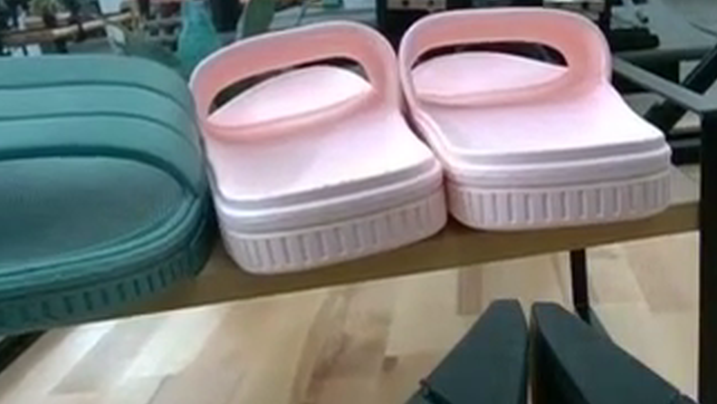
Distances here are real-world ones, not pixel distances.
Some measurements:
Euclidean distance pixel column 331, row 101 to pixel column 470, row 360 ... 26.9 centimeters
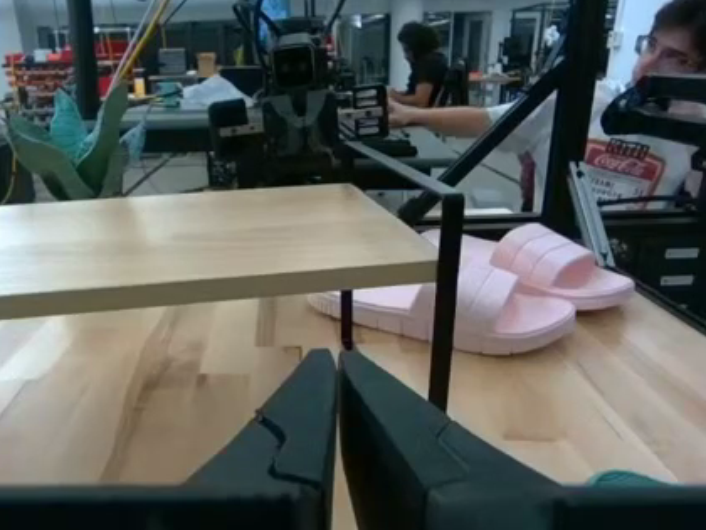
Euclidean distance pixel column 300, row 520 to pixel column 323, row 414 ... 4.1 centimeters
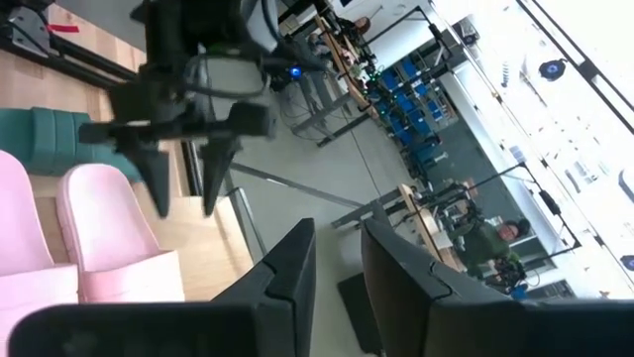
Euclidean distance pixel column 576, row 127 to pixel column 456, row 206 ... 210.9 centimeters
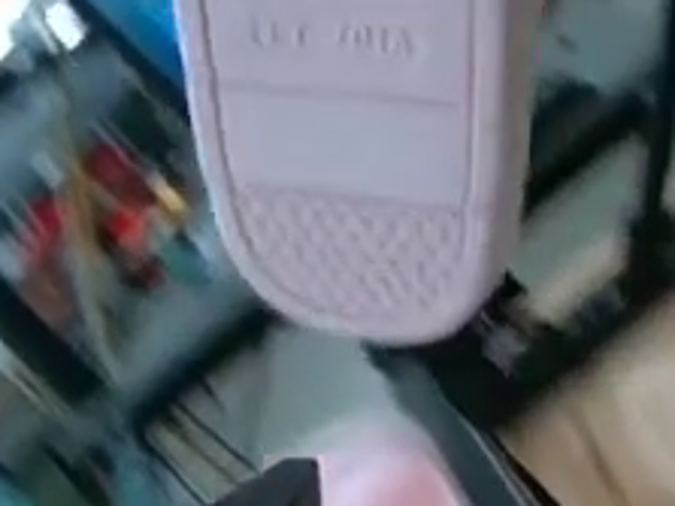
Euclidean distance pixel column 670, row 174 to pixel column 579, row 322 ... 12.5 centimeters
